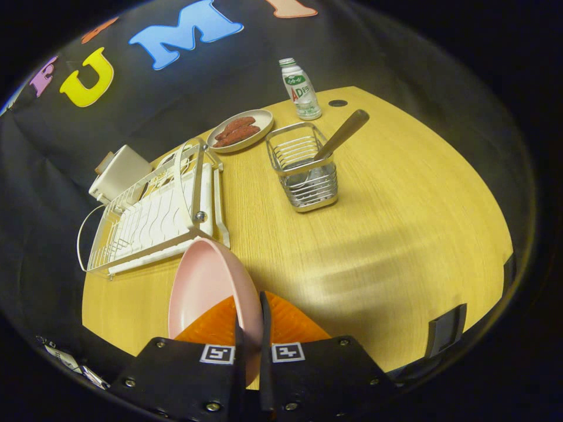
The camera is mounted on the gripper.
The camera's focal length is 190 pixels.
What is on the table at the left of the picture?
A white dish rack

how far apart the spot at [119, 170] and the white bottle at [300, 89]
580mm

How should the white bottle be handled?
Grip it gently around the middle and keep it upright so it doesn't tip over.

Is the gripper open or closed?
The gripper looks closed, with its fingers close together at the pink bowl's rim.

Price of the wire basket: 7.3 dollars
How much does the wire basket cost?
The wire basket costs 7.3 dollars.

